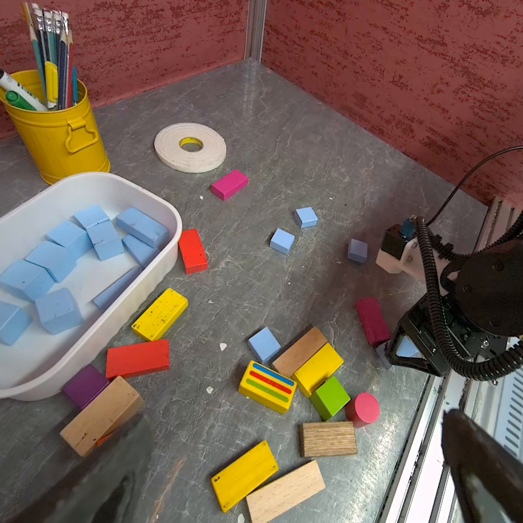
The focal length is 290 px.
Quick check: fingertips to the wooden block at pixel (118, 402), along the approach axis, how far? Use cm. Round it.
13 cm
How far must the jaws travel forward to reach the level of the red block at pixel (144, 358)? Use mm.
176 mm
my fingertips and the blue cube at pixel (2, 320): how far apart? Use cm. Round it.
35 cm
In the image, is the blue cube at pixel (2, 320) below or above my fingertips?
above
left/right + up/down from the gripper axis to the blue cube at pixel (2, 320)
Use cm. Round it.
29 cm to the left, 10 cm down
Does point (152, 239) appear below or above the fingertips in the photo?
above
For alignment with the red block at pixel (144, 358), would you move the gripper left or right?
left
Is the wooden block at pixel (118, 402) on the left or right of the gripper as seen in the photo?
left
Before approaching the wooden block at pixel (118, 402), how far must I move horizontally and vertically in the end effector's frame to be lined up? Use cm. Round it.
17 cm to the left, 15 cm down
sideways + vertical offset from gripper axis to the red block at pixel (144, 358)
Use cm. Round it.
16 cm to the left, 15 cm down
